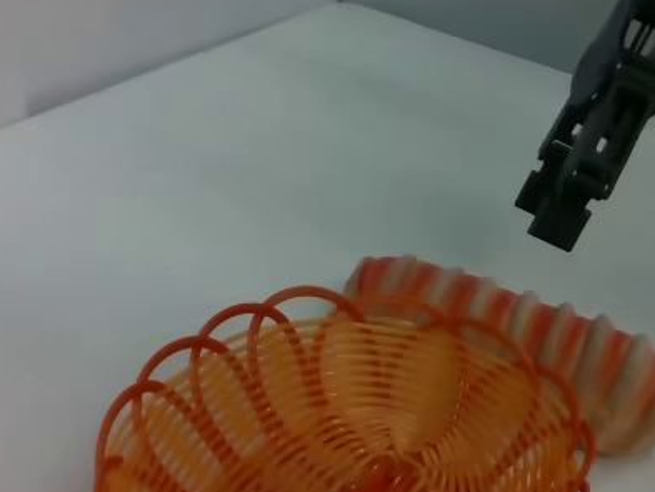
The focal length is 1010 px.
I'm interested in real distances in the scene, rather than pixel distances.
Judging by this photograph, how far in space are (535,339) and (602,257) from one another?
0.158 metres

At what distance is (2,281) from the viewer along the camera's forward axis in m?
0.411

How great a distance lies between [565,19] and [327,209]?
35.6cm

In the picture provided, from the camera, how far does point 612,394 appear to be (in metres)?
0.371

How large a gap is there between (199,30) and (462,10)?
0.248 meters

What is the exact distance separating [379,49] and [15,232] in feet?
1.253

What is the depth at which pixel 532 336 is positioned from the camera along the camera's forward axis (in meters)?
0.385

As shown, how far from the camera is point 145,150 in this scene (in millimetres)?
537

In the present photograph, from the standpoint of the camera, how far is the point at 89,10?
0.546 meters

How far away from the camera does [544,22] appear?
791 mm

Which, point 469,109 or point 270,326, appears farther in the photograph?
point 469,109

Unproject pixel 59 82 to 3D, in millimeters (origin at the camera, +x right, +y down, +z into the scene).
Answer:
(-145, -88, 549)

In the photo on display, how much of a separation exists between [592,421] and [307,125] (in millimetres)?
290

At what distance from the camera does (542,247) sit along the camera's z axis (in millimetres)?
524

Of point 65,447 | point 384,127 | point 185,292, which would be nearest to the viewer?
point 65,447

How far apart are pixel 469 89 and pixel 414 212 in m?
0.209

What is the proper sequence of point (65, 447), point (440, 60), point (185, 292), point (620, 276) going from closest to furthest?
point (65, 447), point (185, 292), point (620, 276), point (440, 60)

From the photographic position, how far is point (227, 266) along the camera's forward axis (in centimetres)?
45.2

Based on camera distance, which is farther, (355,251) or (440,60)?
(440,60)

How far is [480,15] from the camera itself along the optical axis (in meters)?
0.809

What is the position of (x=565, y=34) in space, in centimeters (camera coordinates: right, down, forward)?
(18.1, -16.1, 78.9)

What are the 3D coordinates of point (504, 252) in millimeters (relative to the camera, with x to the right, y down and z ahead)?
(88, 3, 512)

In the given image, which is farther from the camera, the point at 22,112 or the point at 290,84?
the point at 290,84
